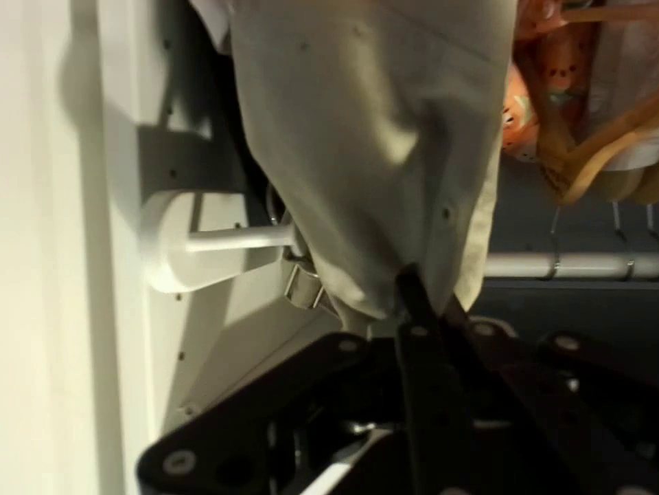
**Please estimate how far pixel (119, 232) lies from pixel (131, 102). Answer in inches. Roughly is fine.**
2

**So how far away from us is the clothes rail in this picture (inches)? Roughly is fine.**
19

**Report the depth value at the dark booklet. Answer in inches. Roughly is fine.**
No dark booklet in this image

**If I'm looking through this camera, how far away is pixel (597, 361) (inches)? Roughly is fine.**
4

